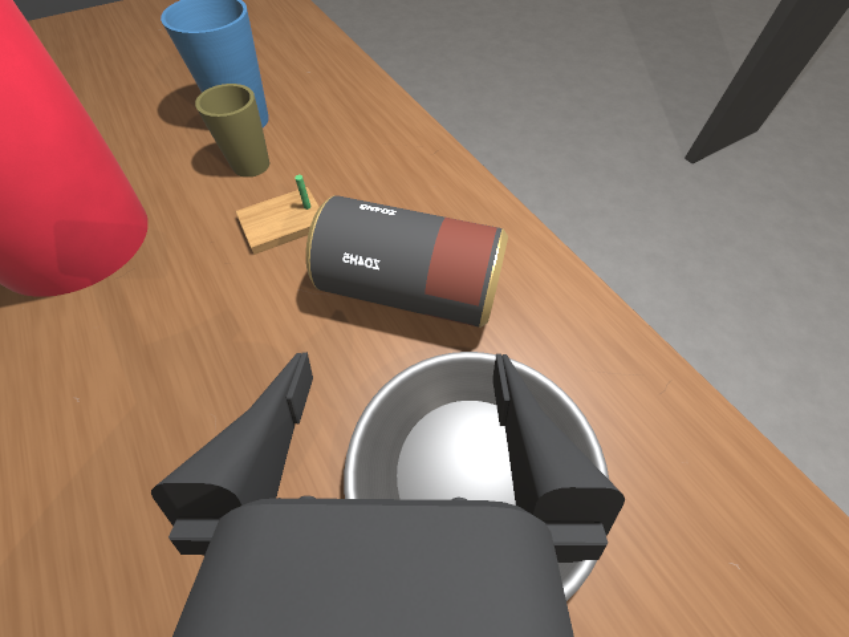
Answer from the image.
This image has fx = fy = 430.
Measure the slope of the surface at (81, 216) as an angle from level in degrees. 86
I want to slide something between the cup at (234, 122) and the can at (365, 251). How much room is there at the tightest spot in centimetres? 11.4
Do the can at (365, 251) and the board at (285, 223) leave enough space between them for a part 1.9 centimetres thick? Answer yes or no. Yes.
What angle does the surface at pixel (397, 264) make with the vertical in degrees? 45
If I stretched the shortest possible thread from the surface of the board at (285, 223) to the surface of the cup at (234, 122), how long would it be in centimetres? 4.3
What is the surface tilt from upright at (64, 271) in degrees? 6
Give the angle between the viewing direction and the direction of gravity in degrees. 32
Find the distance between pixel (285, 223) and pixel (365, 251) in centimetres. 11.5
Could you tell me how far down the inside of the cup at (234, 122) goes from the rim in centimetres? 5.6
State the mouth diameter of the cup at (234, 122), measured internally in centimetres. 3.9
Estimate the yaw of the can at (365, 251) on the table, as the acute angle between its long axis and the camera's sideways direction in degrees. 15
